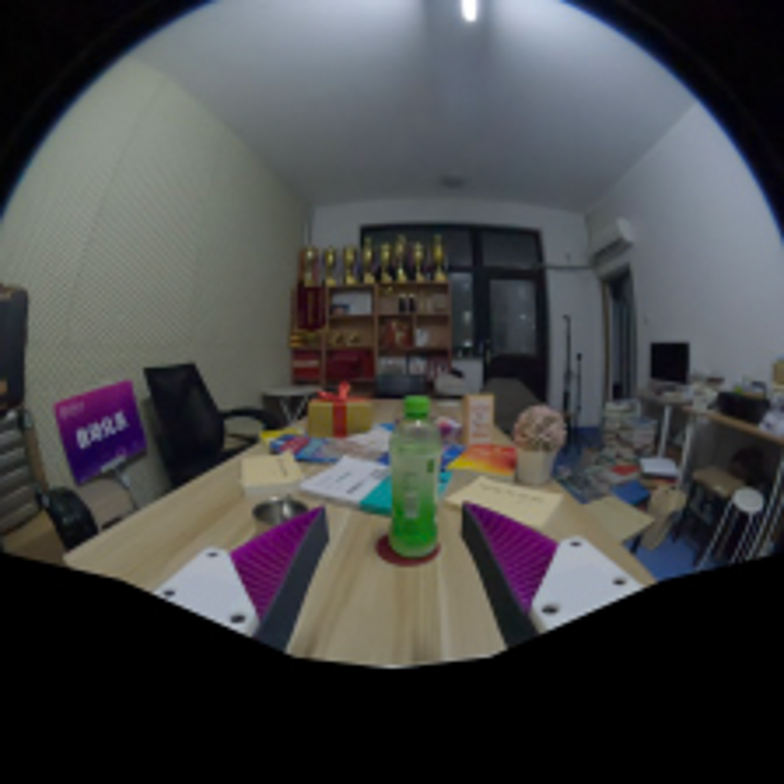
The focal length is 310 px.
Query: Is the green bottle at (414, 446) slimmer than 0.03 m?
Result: Nope
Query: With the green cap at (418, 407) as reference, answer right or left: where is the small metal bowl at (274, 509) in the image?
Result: left
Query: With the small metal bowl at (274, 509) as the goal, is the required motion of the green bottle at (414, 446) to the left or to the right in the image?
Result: left
